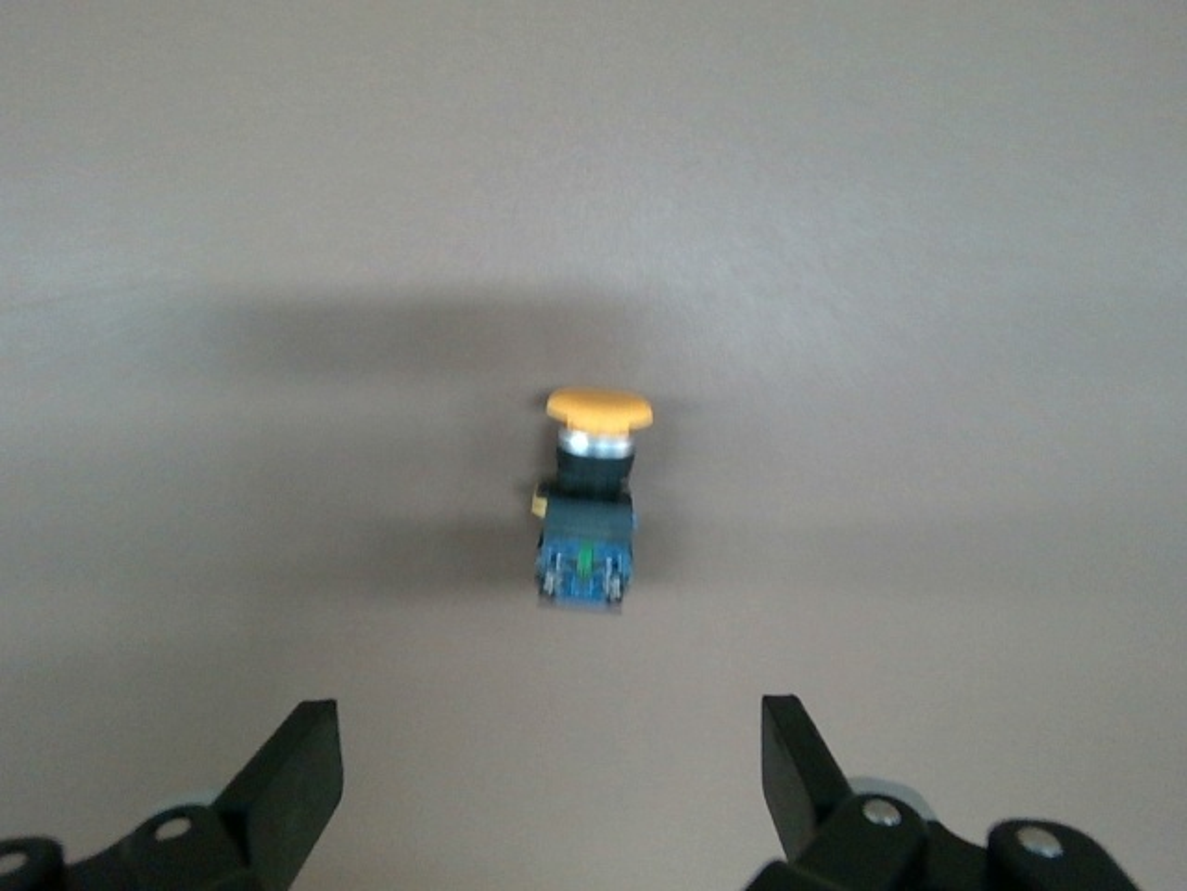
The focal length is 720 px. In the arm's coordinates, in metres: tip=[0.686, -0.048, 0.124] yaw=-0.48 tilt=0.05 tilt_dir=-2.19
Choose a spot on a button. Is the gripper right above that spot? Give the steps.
Button: pixel (588, 496)
Where the gripper would land: (568, 559)
Gap right in the image ≈ 0.008 m
Gap up in the image ≈ 0.022 m
Image right, in the arm's axes = (cos(yaw), sin(yaw)) = (cos(-0.48), sin(-0.48)) = (0.887, -0.462)
Image up, in the arm's axes = (-sin(yaw), cos(yaw)) = (0.462, 0.887)
Move = gap right · image right + gap up · image up = 0.008 · (0.887, -0.462) + 0.022 · (0.462, 0.887) = (0.017, 0.016) m
Target = tip + move = (0.686, -0.048) + (0.017, 0.016) = (0.703, -0.032) m
Distance to move = √(0.017² + 0.016²) = 0.023 m
Lined up (within 0.02 m)? 0.023 ≥ 0.02, so no
